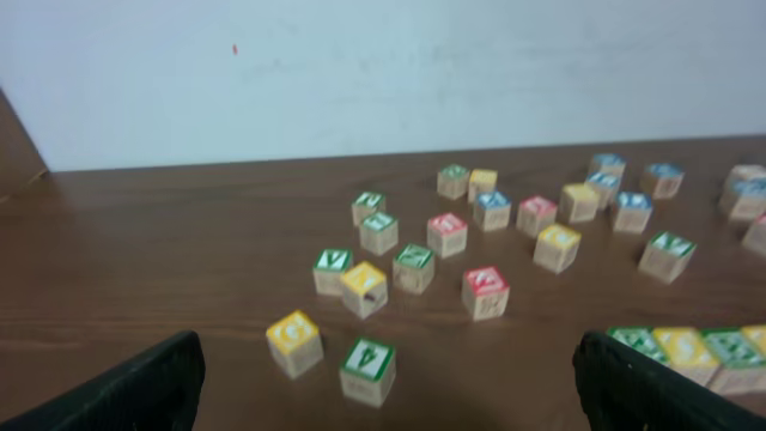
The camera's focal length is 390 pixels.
How far left or right of the fingertips is the red-lettered wooden cube at column 485, row 286 in centimetres? A rough figure will do. Right by 8 cm.
The green block at column 368, row 359 — how much sideways and how much up or down to line up in centimetres? A rough figure will do. Left by 1 cm, down by 14 cm.
Relative to my fingertips, how far to the side is the yellow-faced wooden cube at column 293, row 337 in centimetres? A rough figure will do. Left by 7 cm.
